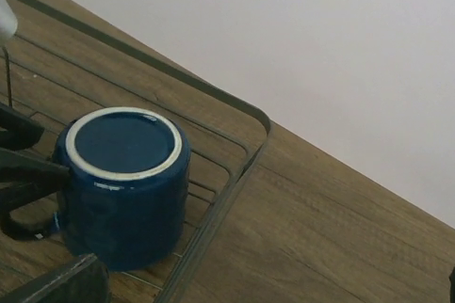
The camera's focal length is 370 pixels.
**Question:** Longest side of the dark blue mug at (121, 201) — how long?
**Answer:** 11.3 cm

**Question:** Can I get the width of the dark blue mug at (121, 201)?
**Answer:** 7.5 cm

